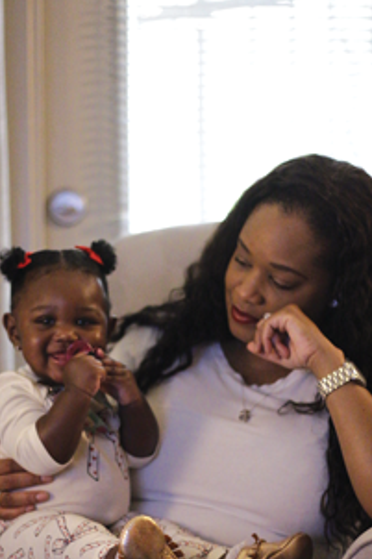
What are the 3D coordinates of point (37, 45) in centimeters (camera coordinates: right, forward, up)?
(-39, 252, 61)

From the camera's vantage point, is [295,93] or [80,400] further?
[295,93]

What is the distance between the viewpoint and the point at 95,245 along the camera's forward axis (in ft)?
5.55

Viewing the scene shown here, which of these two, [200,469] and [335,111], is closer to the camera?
[200,469]

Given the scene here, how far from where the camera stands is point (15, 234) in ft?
8.15

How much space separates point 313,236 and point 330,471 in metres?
0.38

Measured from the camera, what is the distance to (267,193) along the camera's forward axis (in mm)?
1651

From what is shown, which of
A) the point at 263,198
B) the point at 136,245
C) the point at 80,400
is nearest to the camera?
the point at 80,400

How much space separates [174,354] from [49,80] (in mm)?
1166

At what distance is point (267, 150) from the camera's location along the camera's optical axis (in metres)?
2.59

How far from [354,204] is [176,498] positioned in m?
0.56

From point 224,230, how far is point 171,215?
2.72ft

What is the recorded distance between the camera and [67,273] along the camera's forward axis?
1.52m

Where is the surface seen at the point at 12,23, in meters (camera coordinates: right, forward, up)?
(-0.45, 2.50, 0.66)

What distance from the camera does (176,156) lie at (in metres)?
2.58

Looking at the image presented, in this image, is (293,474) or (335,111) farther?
(335,111)

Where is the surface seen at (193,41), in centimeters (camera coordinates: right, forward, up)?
(2, 258, 63)

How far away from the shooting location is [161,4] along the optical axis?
258 cm

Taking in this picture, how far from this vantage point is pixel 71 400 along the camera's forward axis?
1373mm

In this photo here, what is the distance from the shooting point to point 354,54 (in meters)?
2.61

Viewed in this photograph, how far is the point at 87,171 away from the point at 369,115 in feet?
2.51

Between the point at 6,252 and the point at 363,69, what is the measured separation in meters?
1.33

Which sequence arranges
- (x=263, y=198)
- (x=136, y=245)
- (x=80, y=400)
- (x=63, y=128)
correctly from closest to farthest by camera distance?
(x=80, y=400), (x=263, y=198), (x=136, y=245), (x=63, y=128)
